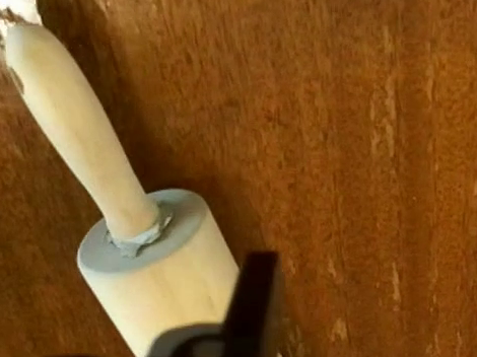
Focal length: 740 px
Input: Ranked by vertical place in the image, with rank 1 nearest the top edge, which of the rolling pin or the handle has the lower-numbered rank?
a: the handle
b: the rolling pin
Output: a
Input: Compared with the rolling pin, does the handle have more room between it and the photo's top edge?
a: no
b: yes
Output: a
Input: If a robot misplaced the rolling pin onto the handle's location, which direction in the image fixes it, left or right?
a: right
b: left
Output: a
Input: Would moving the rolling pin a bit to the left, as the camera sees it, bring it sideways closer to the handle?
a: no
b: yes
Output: b
